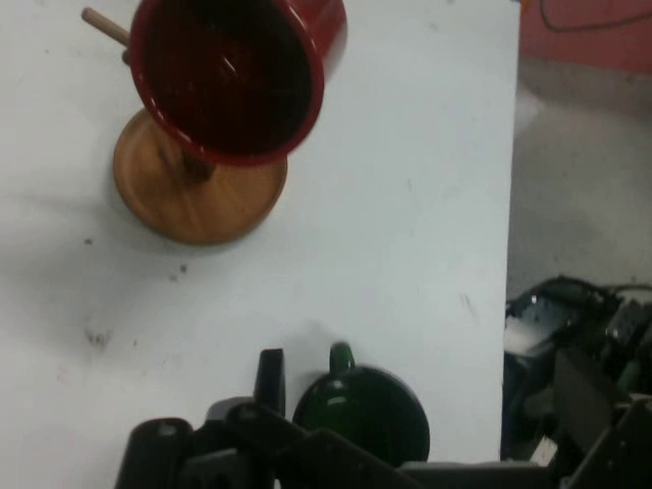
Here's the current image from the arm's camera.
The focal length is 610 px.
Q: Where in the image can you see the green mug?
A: x=365, y=410
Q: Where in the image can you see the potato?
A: There isn't a potato in this view.
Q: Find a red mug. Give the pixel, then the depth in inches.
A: x=228, y=76, 14 in
